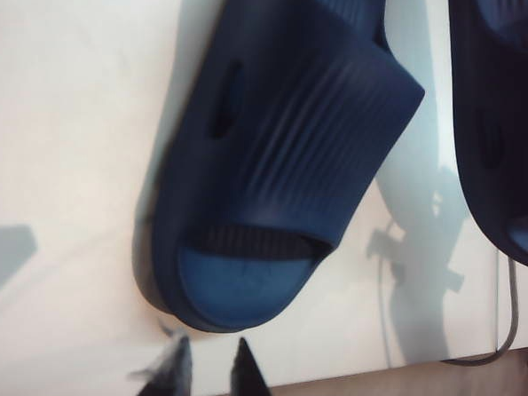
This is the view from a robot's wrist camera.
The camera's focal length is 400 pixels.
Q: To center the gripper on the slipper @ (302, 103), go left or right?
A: Right, I think.
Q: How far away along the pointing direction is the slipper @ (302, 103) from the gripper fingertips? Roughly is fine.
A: 4 in along the approach axis.
